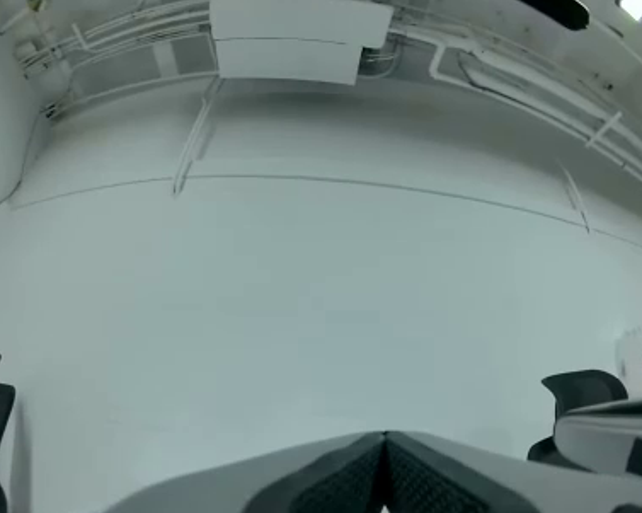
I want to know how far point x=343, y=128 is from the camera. 125.3 cm.
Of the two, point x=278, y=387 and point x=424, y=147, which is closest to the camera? Point x=278, y=387.
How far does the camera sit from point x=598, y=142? 133.0 cm.
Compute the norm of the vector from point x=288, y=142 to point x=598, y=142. 238.8 cm.
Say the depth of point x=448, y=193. 102.2 cm.
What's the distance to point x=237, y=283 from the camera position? 87.0 cm.
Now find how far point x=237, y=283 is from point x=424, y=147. 103.5 cm.
